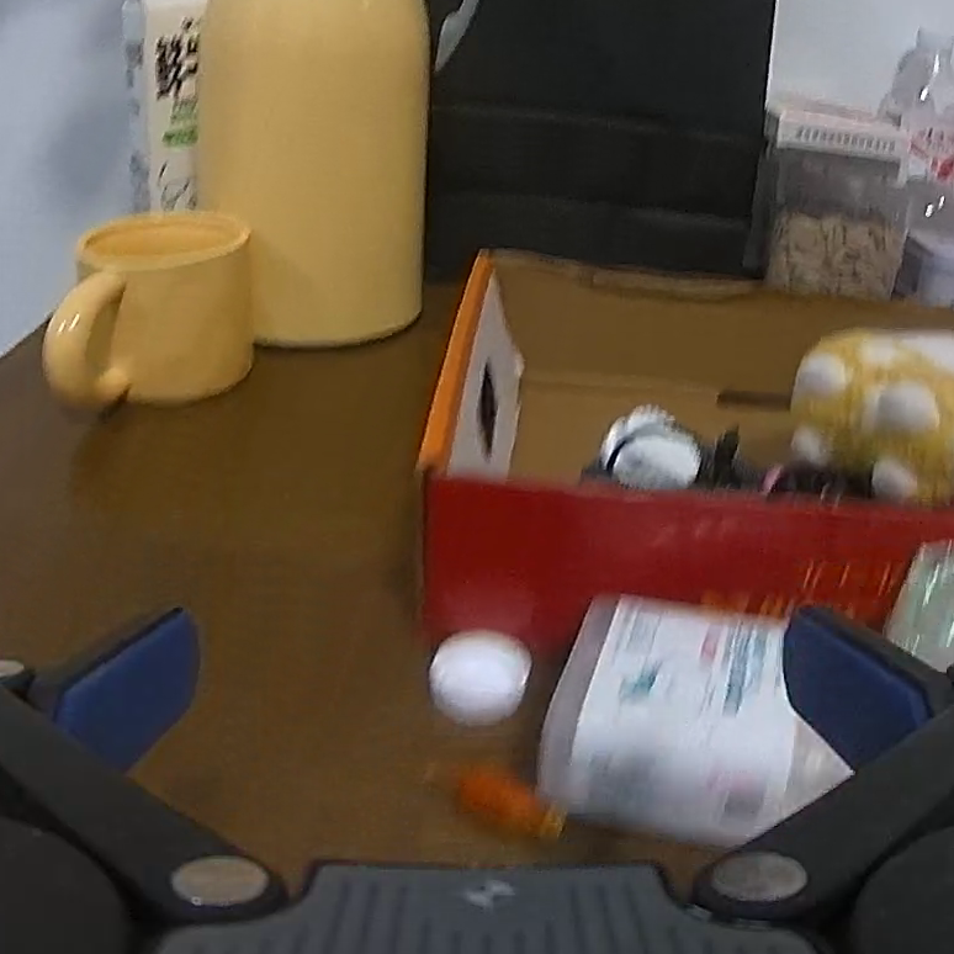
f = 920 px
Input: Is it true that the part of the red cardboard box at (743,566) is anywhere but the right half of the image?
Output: no
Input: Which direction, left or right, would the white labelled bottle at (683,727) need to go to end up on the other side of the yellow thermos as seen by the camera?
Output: left
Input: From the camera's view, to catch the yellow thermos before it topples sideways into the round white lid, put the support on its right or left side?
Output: right
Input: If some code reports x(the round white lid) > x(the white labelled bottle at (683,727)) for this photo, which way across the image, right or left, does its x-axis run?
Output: left
